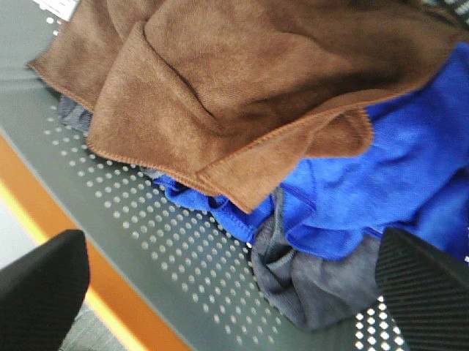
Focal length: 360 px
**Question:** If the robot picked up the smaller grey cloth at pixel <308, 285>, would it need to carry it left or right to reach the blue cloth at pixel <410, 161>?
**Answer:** right

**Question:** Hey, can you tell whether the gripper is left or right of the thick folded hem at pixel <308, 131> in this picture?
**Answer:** left

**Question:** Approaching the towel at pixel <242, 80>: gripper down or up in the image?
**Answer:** up

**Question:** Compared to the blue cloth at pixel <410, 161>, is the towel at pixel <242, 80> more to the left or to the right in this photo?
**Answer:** left

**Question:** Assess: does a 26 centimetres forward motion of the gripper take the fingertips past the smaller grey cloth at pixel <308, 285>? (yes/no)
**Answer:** yes

